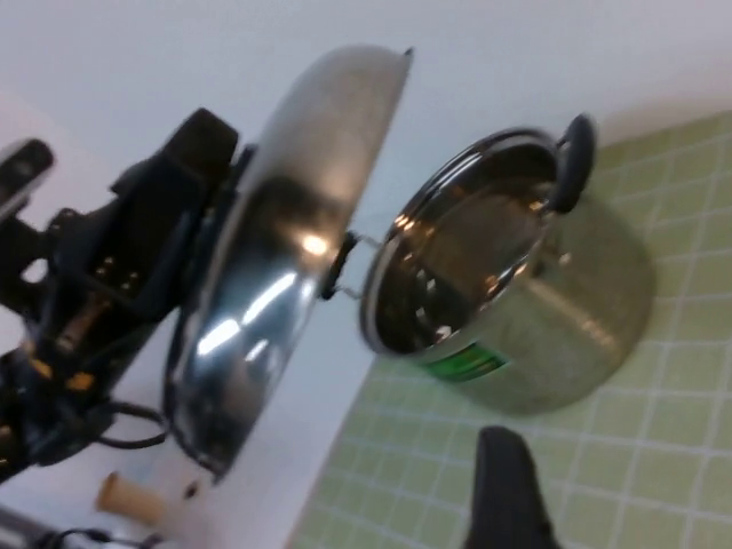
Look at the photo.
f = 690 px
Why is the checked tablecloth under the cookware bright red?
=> It's actually light green.
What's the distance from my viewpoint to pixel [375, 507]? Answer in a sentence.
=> It's about 66.7 cm away.
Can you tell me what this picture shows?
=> A black robot arm holds a shiny metal lid beside an open stainless steel pot on a green checked surface.
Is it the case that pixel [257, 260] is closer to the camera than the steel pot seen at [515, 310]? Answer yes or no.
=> Yes
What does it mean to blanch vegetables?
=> Boil them briefly, then cool them in ice water.
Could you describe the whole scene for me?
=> The view is tilted, with an open metal pot with dark handles sitting on a pale green surface with a white grid. To its left, a black robotic arm holds up a shiny metal lid. A plain pale wall or surface fills the background, and part of a dark gripper shows at the bottom edge.
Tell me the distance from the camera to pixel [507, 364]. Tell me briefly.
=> 50.8 cm or so.
